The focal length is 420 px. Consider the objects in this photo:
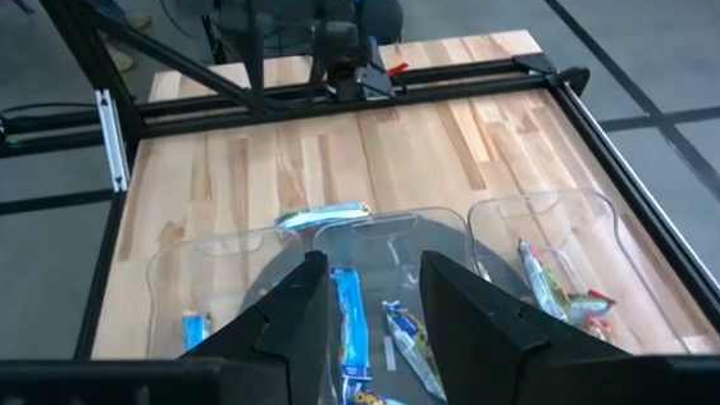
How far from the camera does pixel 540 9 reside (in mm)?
2540

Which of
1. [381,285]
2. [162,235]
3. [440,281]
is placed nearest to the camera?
[440,281]

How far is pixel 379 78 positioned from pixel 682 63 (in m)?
2.241

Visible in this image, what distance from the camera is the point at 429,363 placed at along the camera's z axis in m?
0.449

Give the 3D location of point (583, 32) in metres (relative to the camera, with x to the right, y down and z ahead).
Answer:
(1.257, -0.956, 2.386)

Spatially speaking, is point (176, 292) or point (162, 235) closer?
point (176, 292)

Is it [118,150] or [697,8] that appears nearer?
[118,150]

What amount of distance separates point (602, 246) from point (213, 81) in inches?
23.85

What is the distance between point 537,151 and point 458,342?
65.1 centimetres

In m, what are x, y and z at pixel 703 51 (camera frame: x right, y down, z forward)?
(1.805, -0.790, 2.250)

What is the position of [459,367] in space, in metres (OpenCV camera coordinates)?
(0.019, 0.032, 0.083)

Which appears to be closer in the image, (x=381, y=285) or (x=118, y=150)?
(x=381, y=285)

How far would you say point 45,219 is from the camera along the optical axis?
163.9cm

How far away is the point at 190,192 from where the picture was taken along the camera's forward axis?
0.625 metres

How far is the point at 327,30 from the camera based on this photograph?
1.219 ft

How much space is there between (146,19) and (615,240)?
2.557m

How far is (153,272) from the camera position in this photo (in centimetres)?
54.3

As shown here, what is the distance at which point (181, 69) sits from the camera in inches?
24.10

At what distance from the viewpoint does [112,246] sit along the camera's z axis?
568 millimetres

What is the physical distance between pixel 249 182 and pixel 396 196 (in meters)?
0.226

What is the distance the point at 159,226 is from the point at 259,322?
58.7 cm

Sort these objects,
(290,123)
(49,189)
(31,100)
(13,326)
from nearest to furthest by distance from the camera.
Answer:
(290,123)
(13,326)
(49,189)
(31,100)

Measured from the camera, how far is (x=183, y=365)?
1.33 inches
